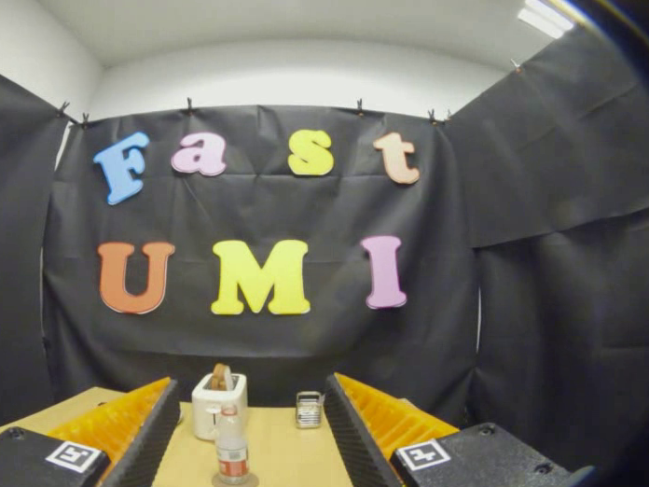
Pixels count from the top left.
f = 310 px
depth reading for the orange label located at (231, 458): 392 millimeters
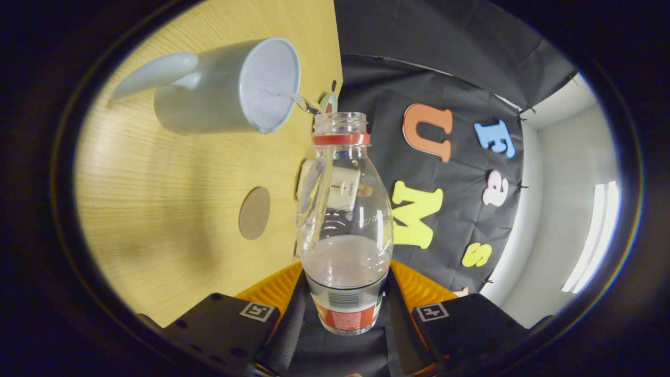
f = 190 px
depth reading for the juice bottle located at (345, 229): 91 millimeters
